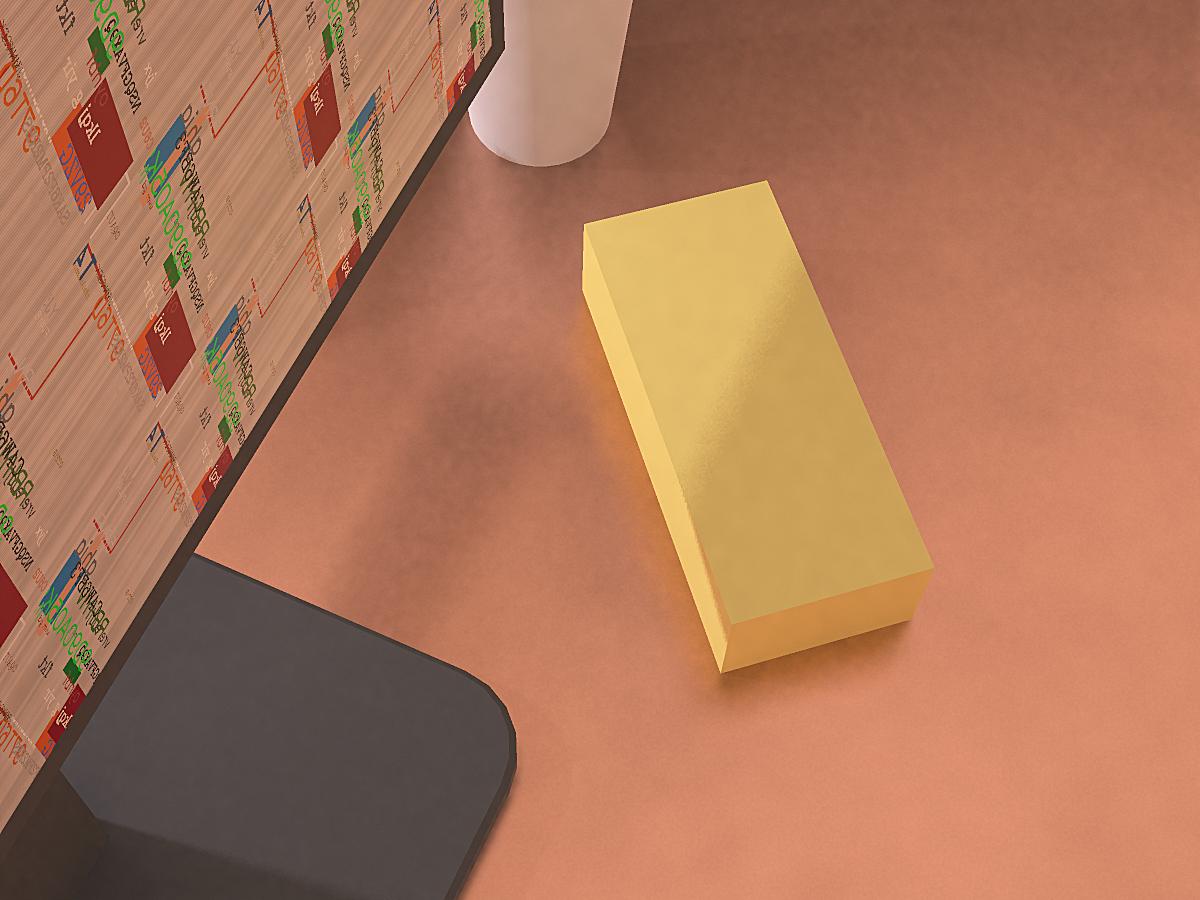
true distance pixel column 746, row 236 to pixel column 42, row 866 (inches): 10.5
pixel column 415, row 844 vs pixel column 1169, row 274 nearer camera: pixel column 415, row 844
camera proximity pixel column 256, row 611 vs pixel column 168, row 338: pixel column 168, row 338
depth reading for the block at column 751, row 427 (inches): 20.2
pixel column 34, row 398 distance to camera (inches): 12.9
Euclidean pixel column 415, row 844–the block at column 751, row 427 (inches): 5.9
depth of pixel column 42, row 866 (inches): 17.5
pixel column 256, row 611 to pixel column 34, row 398 straight line (inches): 7.5
